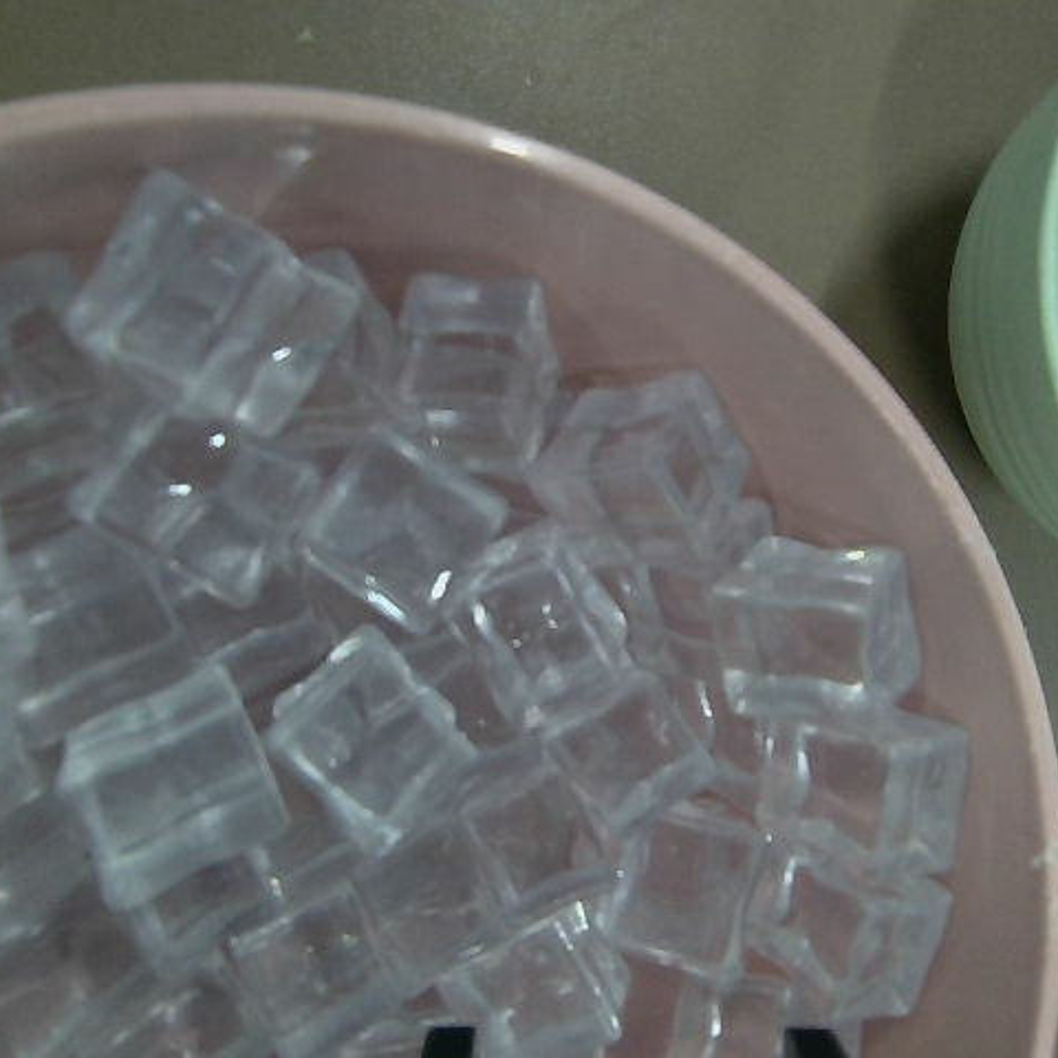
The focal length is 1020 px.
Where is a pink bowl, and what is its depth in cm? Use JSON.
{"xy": [419, 188], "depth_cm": 13.6}
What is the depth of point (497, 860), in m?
0.17
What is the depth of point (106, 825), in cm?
14.0
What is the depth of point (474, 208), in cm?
14.0
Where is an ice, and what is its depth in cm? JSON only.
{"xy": [166, 776], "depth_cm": 14.3}
